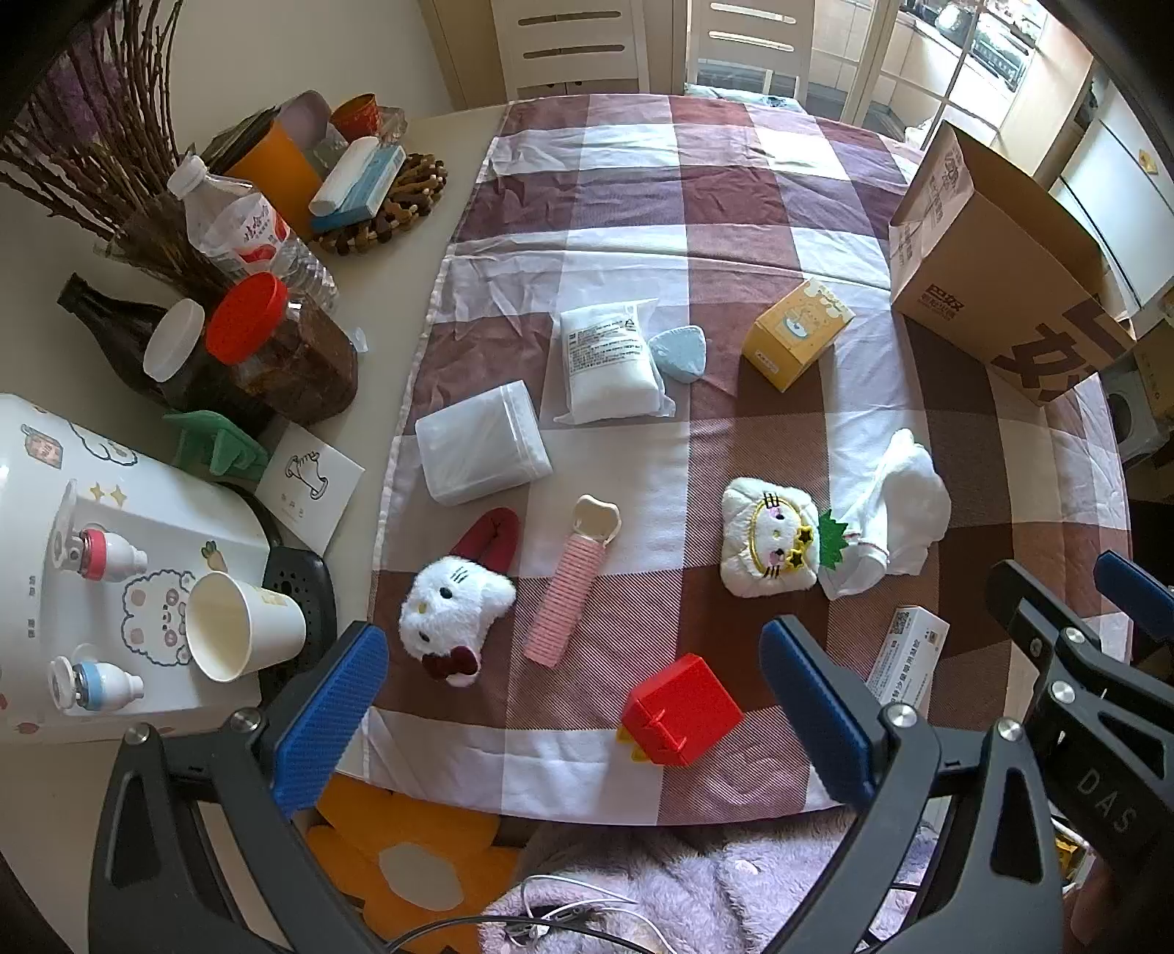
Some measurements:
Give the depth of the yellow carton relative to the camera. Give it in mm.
266 mm

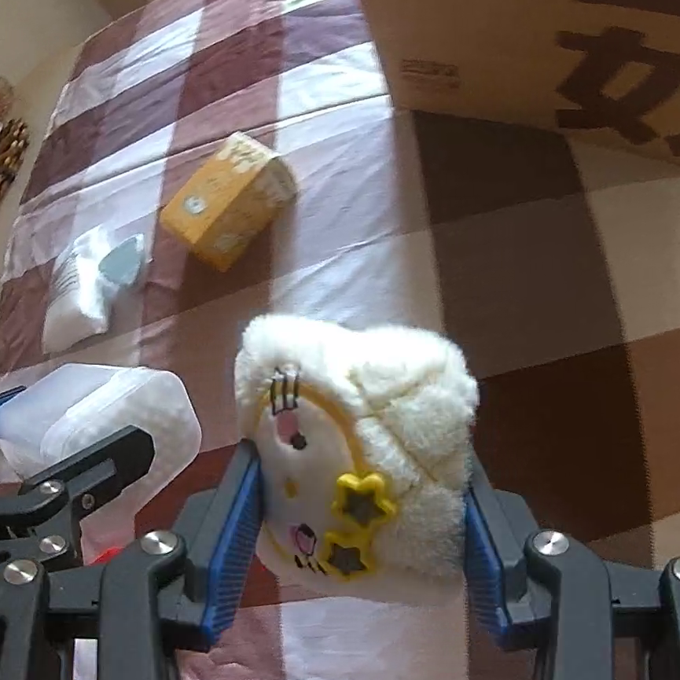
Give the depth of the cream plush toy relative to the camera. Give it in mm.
89 mm

